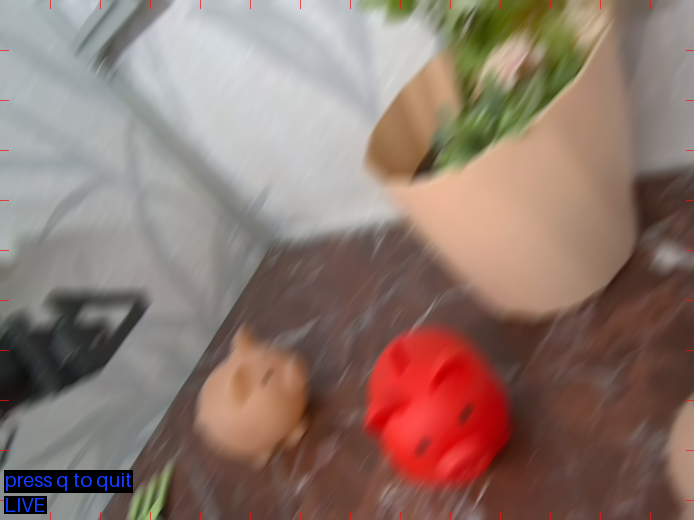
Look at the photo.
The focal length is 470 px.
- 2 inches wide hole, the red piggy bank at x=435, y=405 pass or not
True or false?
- False
